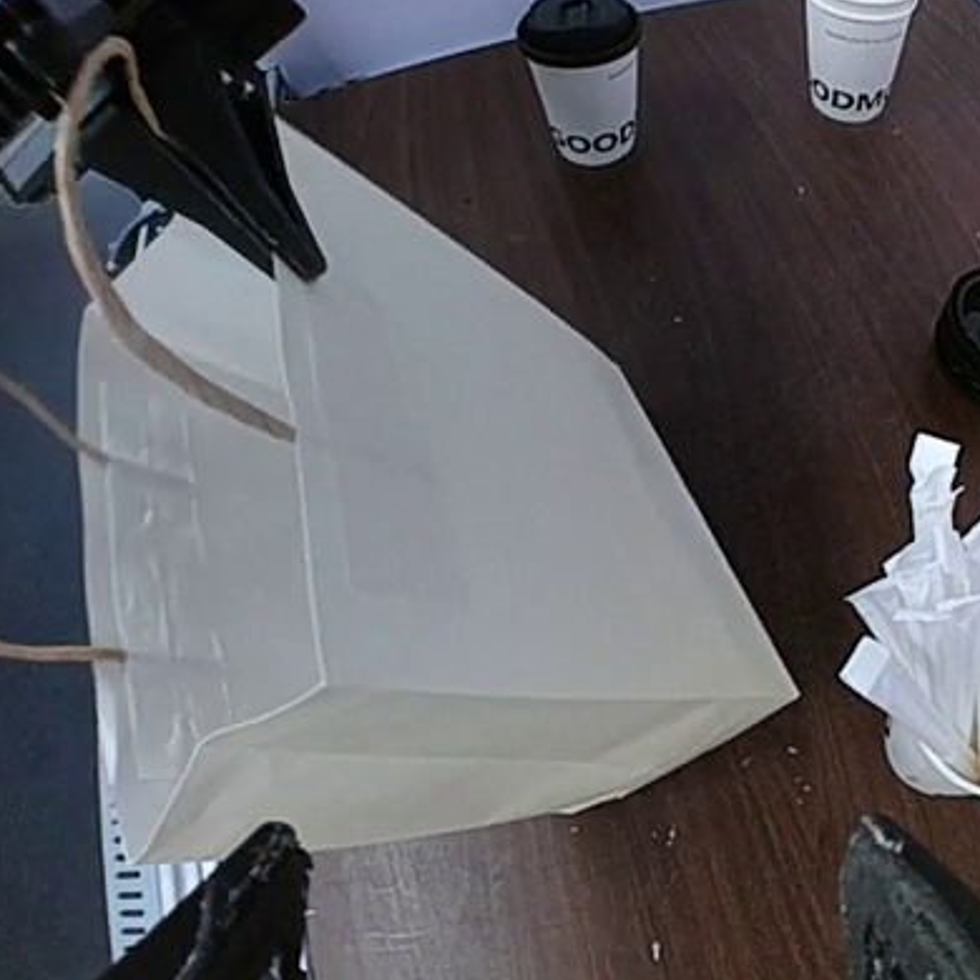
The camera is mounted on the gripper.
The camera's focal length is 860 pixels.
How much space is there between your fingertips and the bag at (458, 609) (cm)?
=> about 11.4 cm
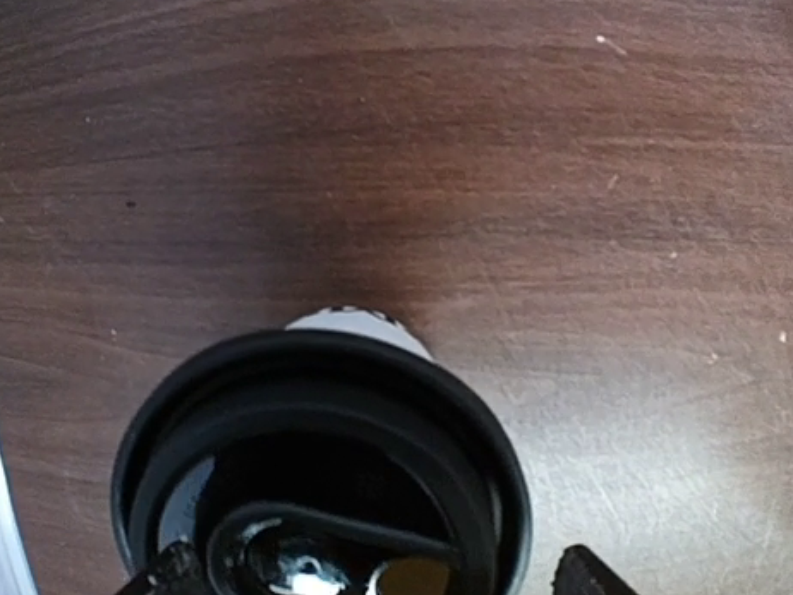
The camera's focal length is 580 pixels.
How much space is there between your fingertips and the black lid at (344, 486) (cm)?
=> about 1.8 cm
